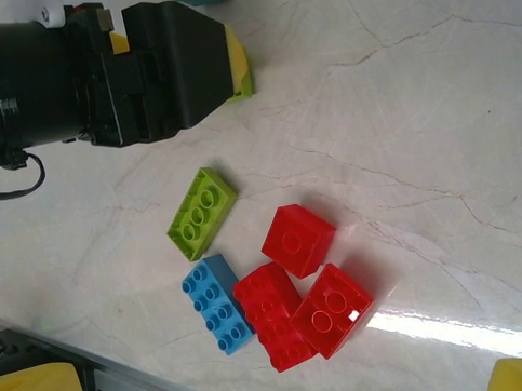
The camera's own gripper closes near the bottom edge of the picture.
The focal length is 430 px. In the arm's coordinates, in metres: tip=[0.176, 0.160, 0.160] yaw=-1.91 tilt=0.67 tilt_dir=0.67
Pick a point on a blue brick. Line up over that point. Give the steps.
Blue brick: at (210, 283)
Going straight down, the gripper lands at: (446, 258)
Error right in the image ≈ -0.152 m
Error up in the image ≈ -0.030 m
Image right, in the arm's axes = (cos(yaw), sin(yaw)) = (cos(-1.91), sin(-1.91)) = (-0.333, -0.943)
Image up, in the arm's axes = (-sin(yaw), cos(yaw)) = (0.943, -0.333)
Move = error right * image right + error up * image up = -0.152 * (-0.333, -0.943) + (-0.030) * (0.943, -0.333) = (0.022, 0.153) m
Goal = tip + move = (0.176, 0.160) + (0.022, 0.153) = (0.198, 0.313) m
Distance to move = sqrt(0.022^2 + 0.153^2) = 0.155 m
Lined up before the move (within 0.02 m)? 0.155 >= 0.02, so no
